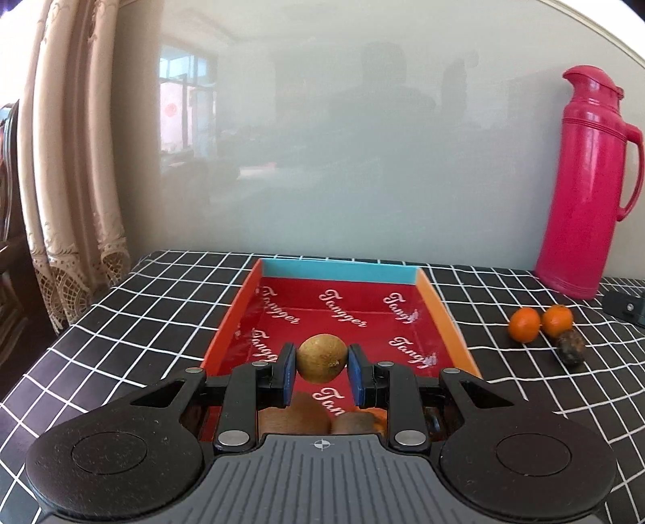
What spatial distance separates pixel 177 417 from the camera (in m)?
0.064

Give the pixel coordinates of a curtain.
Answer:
(69, 161)

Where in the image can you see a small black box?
(627,306)

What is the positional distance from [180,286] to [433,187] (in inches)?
15.65

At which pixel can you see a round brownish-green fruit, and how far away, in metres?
[322, 356], 0.123 metres

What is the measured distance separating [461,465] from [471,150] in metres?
0.478

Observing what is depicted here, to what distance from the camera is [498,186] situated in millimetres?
421

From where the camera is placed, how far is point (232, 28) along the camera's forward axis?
0.346m

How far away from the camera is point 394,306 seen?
31.9 cm

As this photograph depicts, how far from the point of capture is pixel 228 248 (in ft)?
1.688

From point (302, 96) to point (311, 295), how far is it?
1.000 feet

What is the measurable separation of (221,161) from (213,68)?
16.7 cm

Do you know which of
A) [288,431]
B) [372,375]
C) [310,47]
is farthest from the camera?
[310,47]

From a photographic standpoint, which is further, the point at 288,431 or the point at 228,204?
the point at 228,204

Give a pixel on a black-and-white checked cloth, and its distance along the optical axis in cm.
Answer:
[140, 321], 28.8 cm

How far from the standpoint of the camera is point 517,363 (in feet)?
0.805

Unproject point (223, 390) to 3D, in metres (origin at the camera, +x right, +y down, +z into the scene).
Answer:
(-0.032, 0.036, 0.089)

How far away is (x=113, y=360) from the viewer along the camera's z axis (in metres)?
0.227

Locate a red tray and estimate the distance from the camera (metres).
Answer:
[435,312], 0.244 metres

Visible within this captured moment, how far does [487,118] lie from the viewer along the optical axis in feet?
1.236

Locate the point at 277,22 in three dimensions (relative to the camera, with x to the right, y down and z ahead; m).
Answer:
(-0.071, -0.403, 0.341)

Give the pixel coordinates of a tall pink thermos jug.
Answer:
(584, 182)

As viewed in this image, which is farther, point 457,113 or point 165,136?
point 165,136
